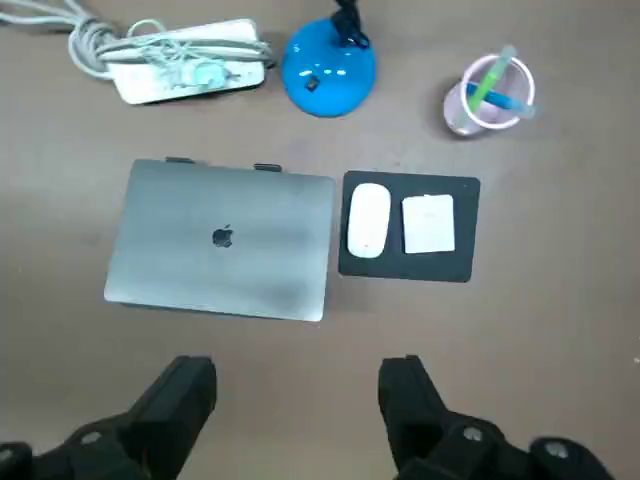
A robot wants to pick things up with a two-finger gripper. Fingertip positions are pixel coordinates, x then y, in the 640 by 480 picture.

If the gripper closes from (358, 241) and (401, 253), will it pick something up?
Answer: No

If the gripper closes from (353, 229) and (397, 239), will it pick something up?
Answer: No

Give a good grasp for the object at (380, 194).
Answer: [[342, 217], [393, 223]]

